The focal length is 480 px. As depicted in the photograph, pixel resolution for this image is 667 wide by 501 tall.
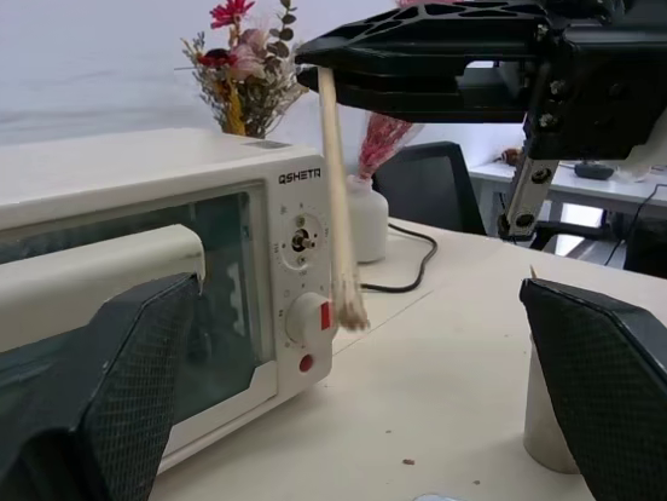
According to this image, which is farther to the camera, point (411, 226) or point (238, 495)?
point (411, 226)

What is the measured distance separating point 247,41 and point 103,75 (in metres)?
0.236

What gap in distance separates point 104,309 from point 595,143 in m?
0.156

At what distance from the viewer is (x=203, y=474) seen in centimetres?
30.1

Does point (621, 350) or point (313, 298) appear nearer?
point (621, 350)

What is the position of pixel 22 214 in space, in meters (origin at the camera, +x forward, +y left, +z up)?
(0.193, 0.128, 0.015)

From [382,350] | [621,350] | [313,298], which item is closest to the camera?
[621,350]

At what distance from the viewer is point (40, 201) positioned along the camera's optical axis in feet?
0.648

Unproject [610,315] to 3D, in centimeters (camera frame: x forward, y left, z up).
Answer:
(7.5, -4.4, -1.0)

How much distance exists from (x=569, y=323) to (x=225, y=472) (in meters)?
0.279

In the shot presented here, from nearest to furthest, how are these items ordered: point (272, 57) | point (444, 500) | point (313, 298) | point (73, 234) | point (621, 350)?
point (621, 350) → point (73, 234) → point (444, 500) → point (313, 298) → point (272, 57)

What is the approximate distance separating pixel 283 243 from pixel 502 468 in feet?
0.673

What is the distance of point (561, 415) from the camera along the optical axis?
87 mm

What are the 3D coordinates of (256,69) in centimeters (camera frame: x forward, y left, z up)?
(56.2, 9.0, 21.2)

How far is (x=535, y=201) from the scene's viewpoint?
0.177m

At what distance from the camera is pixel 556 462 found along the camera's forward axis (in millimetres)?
298

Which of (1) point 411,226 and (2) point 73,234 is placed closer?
(2) point 73,234

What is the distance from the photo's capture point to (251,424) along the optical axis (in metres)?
0.346

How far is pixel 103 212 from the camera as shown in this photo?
0.218m

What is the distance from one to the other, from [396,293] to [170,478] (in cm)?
34.1

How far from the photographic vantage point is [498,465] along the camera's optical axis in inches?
12.17

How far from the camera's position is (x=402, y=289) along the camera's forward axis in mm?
573

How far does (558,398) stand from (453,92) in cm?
10.6
